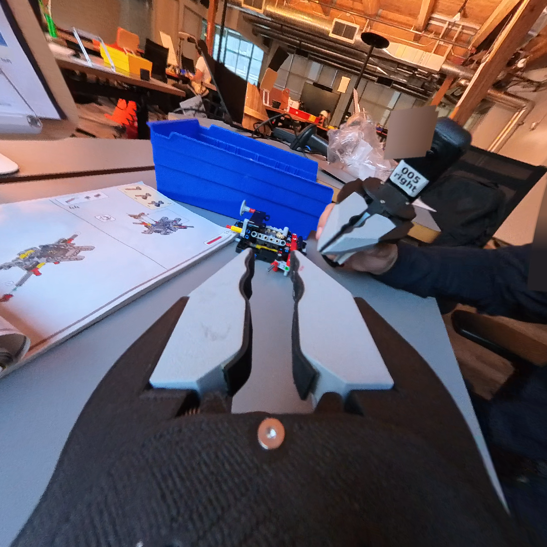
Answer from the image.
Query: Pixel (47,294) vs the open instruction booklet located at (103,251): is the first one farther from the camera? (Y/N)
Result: N
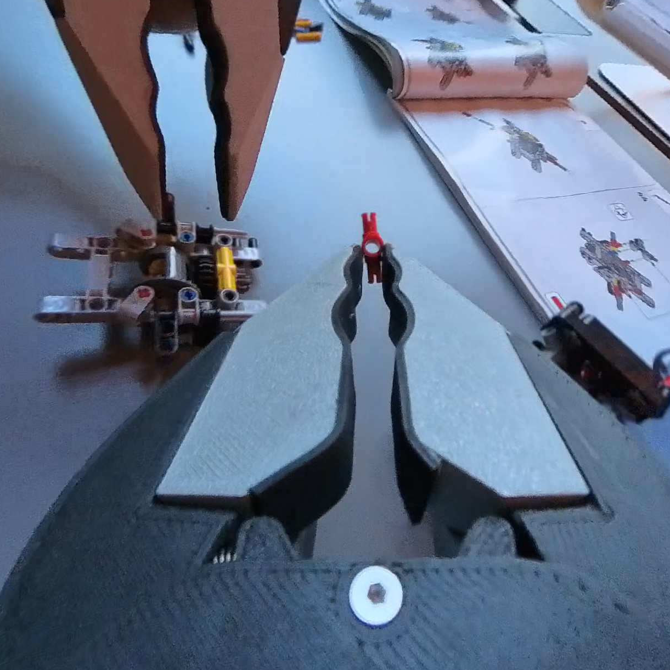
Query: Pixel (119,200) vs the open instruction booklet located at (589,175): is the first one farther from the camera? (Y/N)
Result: N
